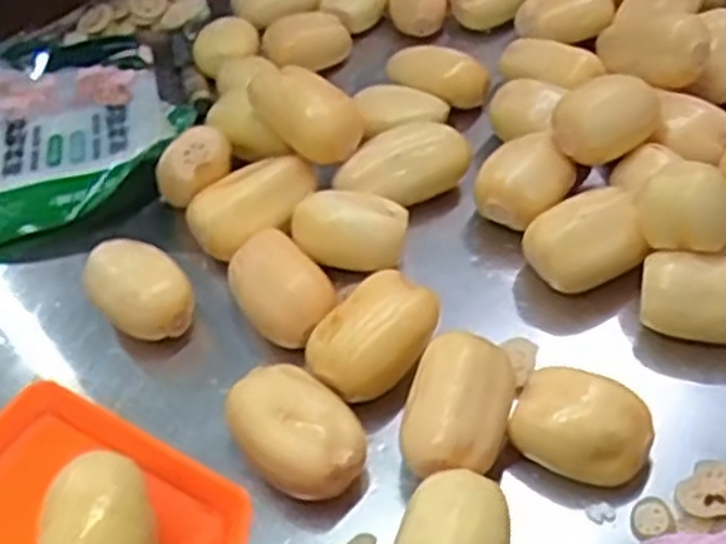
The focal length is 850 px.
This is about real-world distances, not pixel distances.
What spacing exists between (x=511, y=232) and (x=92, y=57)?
1.706 feet

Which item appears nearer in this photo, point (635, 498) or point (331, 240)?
point (635, 498)

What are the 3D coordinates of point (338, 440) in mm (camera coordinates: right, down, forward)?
(-17, 121, 612)

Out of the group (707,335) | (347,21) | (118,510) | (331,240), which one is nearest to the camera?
(118,510)

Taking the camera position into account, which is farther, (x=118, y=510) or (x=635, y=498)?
(x=635, y=498)

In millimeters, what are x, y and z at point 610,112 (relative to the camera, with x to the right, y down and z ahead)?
(218, -141, 742)

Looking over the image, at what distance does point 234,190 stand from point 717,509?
465mm

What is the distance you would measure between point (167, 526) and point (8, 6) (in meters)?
0.87

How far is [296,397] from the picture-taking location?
0.64 m

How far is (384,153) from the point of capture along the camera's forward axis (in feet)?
2.61

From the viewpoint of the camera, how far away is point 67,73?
3.143ft

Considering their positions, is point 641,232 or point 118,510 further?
point 641,232

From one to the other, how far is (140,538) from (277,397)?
0.639ft

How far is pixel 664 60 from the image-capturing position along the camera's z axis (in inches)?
31.70

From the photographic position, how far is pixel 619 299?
71.6 centimetres

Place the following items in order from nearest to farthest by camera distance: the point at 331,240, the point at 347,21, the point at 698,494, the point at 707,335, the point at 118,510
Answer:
1. the point at 118,510
2. the point at 698,494
3. the point at 707,335
4. the point at 331,240
5. the point at 347,21

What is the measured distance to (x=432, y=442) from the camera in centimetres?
59.0

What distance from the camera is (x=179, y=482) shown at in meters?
0.52

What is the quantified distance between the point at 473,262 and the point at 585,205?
11.7 cm

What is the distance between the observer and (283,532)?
627 mm

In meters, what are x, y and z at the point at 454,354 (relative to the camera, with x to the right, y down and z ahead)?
(0.066, 0.060, 0.614)

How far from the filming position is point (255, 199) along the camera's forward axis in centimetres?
76.0

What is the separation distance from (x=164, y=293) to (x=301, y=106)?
7.90 inches
